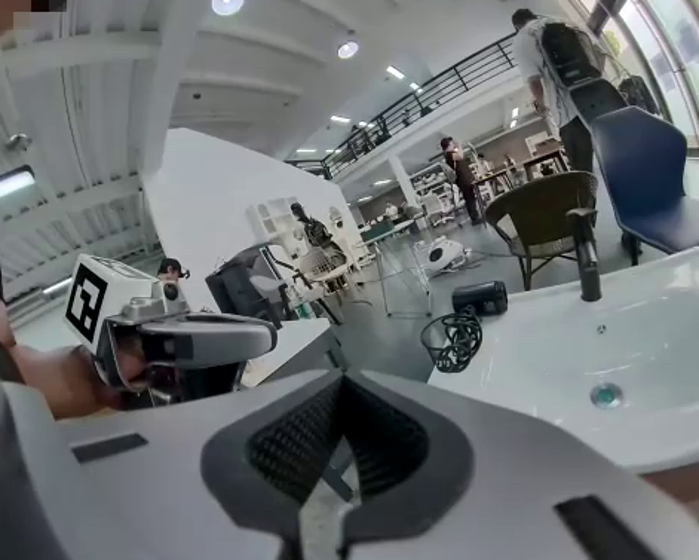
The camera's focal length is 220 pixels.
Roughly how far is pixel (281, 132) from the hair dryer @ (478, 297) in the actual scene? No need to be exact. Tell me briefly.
Straight line: 8.2 meters.

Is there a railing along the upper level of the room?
Yes, a dark one

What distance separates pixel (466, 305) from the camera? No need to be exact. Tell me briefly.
Depth: 0.5 meters.

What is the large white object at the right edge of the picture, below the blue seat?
A sink

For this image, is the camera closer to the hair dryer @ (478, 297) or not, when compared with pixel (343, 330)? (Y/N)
Y

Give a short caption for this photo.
Gripper view of a busy indoor workspace

